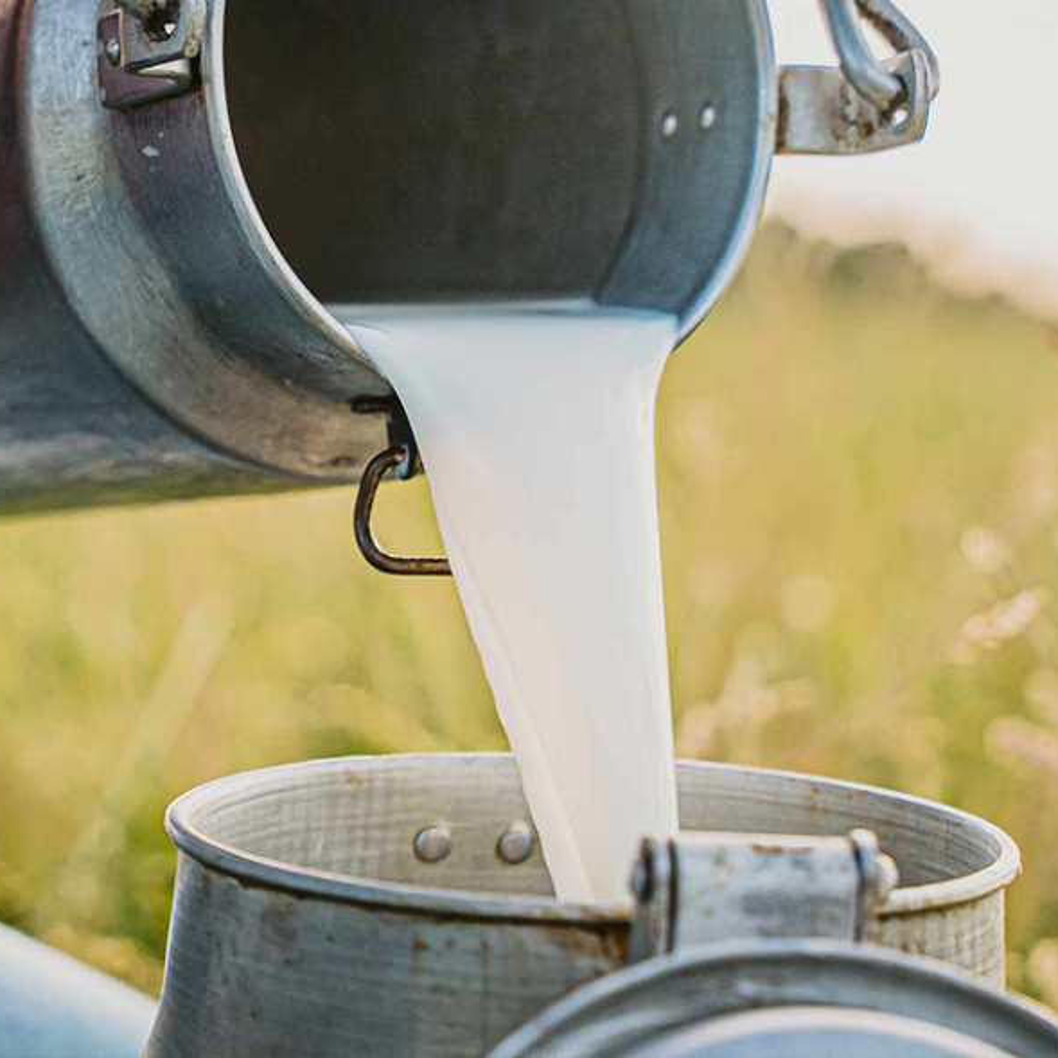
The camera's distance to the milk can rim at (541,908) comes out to 59 cm.
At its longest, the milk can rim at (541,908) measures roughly 19 cm.
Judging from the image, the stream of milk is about 16 cm long.
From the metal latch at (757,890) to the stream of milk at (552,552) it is 17 cm.
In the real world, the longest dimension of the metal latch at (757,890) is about 6 cm.
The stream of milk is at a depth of 73 cm.
